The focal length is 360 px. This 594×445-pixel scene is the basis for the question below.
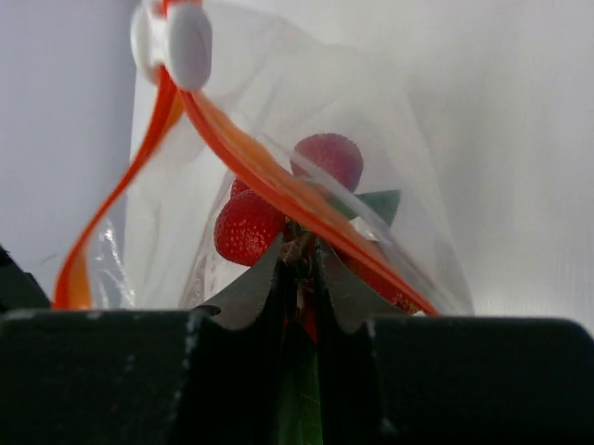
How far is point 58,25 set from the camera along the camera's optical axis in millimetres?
746

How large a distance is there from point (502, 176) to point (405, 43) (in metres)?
0.181

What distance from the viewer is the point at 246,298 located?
0.091m

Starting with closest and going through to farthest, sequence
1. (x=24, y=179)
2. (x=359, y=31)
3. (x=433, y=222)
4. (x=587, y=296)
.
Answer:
(x=587, y=296)
(x=433, y=222)
(x=359, y=31)
(x=24, y=179)

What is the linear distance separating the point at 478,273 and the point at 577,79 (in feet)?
0.584

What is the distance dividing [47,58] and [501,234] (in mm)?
842

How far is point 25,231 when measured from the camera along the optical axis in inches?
26.75

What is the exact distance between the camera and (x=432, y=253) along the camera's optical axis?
34.8 centimetres

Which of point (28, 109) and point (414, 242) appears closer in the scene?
point (414, 242)

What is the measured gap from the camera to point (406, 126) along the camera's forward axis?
0.383 m

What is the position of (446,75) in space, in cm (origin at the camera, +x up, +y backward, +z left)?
(13.1, -36.1, -15.3)

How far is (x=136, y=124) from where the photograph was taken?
822 millimetres

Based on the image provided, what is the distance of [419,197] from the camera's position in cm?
36.5

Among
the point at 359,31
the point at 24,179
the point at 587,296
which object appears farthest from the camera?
the point at 24,179

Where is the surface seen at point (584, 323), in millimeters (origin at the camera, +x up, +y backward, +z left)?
(-91, -273, -226)

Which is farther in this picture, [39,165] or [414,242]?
[39,165]

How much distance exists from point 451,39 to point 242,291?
370 mm

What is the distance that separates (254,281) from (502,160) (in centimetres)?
30.0

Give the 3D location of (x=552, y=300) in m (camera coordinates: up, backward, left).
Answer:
(-0.077, -0.287, -0.212)

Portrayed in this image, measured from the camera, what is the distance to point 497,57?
33.5 cm

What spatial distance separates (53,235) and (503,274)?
0.769 m

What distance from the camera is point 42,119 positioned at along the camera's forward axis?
0.712 metres

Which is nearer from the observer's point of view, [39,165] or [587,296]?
[587,296]
